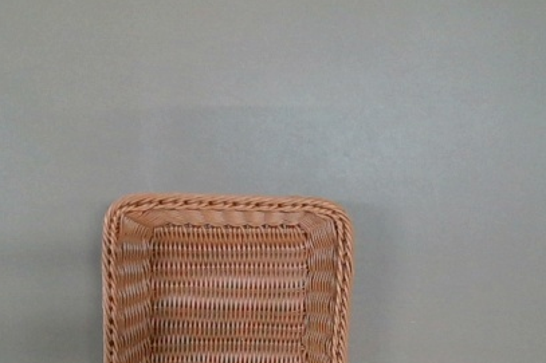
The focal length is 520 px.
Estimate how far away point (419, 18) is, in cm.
54.5
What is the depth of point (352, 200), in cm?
56.8
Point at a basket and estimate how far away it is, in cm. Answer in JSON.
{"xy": [226, 288], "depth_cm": 57.2}
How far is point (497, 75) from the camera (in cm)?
55.7
